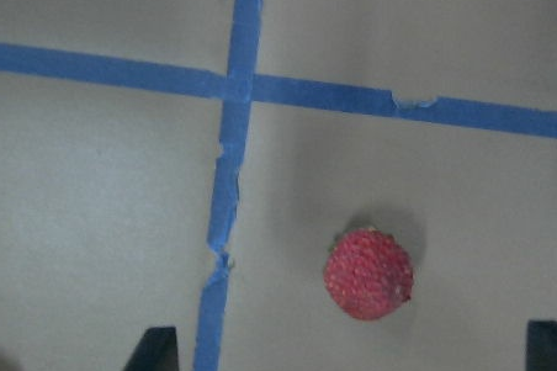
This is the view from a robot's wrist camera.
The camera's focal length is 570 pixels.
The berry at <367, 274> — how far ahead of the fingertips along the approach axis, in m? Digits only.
0.026
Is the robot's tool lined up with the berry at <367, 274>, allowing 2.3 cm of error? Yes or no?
Yes.
